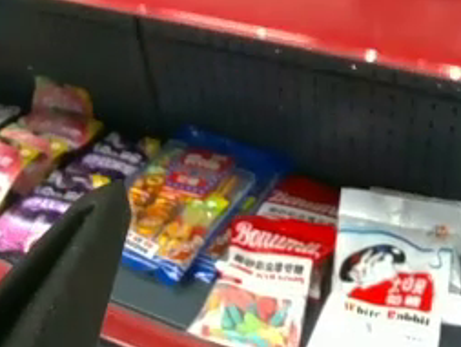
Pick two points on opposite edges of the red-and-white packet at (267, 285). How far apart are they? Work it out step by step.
Real span ~ 10.3 cm
Endpoints: (218, 269), (305, 298)
Span in pixels = sqrt((305 - 218)**2 + (298 - 269)**2) = 92 px
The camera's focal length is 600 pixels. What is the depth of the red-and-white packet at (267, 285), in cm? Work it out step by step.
Distance = focal length * real span / span in pixels = 600 * 10.3 / 92 = 67.2 cm
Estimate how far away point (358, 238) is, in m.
0.671
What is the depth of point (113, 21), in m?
0.792
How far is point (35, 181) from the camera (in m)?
0.828
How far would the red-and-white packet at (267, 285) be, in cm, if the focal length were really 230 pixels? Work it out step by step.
Distance = focal length * real span / span in pixels = 230 * 10.3 / 92 = 25.8 cm
